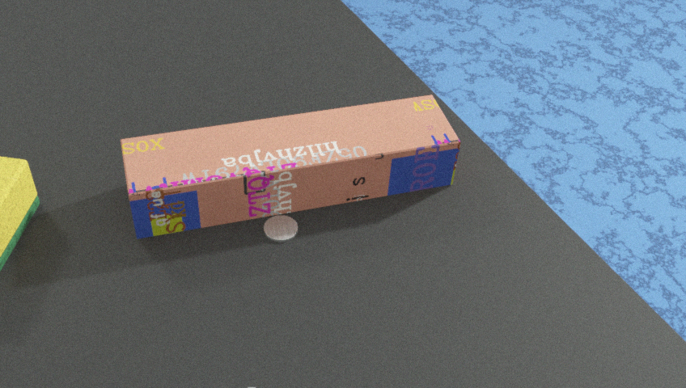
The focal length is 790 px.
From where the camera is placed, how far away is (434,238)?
45.3cm

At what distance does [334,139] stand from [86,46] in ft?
0.749

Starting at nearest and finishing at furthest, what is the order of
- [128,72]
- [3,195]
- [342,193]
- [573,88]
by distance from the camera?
[3,195]
[342,193]
[128,72]
[573,88]

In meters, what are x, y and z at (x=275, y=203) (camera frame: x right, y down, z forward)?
(-0.039, 0.005, 0.452)

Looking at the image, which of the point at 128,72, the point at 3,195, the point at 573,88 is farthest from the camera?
the point at 573,88

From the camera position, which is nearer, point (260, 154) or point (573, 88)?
point (260, 154)

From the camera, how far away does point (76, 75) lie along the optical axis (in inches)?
21.54

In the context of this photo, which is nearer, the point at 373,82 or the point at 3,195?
the point at 3,195

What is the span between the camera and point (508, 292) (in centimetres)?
42.7

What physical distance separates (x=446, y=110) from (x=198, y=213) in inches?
7.63

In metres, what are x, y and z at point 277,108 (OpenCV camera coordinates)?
(-0.044, -0.058, 0.532)

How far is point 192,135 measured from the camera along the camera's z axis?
1.487 feet

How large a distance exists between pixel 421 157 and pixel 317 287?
10.1 centimetres

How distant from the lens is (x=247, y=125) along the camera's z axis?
0.462 m

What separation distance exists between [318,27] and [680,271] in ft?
3.118

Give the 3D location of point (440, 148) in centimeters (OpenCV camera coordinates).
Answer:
(5.7, -2.7, 46.0)

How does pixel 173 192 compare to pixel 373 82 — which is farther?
pixel 373 82

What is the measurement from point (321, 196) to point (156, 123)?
131 mm

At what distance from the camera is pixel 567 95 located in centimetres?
165.0

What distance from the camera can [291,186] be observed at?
1.466 ft

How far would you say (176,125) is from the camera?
0.514m

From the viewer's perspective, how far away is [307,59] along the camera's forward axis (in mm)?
575

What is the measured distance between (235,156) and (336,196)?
2.53 inches
